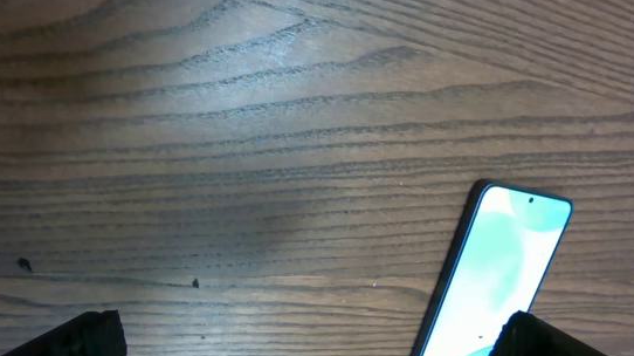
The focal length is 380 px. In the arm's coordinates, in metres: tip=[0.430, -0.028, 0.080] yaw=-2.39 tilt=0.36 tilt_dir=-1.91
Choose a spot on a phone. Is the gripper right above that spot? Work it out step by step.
Phone: pixel (516, 217)
Where the gripper would land: (233, 220)
Error right in the picture ≈ 0.162 m
Error up in the picture ≈ -0.012 m
Picture right, in the arm's axes = (cos(yaw), sin(yaw)) = (cos(-2.39), sin(-2.39)) = (-0.731, -0.683)
Picture up, in the arm's axes = (-sin(yaw), cos(yaw)) = (0.683, -0.731)
Move = error right · picture right + error up · picture up = 0.162 · (-0.731, -0.683) + (-0.012) · (0.683, -0.731) = (-0.127, -0.102) m
Target = tip + move = (0.430, -0.028) + (-0.127, -0.102) = (0.303, -0.130) m
Distance to move = √((-0.127)² + (-0.102)²) = 0.163 m
Lined up (within 0.02 m)? 0.163 ≥ 0.02, so no
